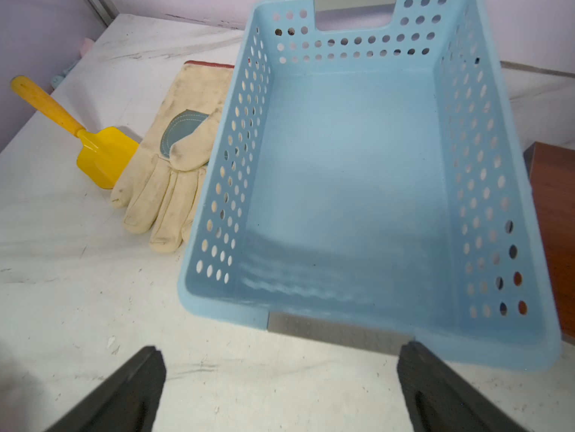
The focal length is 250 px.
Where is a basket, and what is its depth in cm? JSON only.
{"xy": [366, 215], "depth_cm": 24.8}
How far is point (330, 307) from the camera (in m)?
0.223
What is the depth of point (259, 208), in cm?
27.2
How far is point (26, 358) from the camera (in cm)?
25.6
